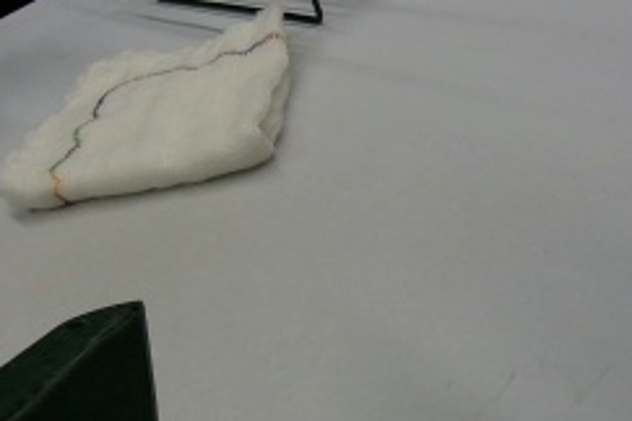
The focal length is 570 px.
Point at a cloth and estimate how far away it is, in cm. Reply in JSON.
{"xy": [165, 120], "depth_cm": 27.7}
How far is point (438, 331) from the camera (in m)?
0.174
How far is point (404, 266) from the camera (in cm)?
19.6
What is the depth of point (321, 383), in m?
0.171
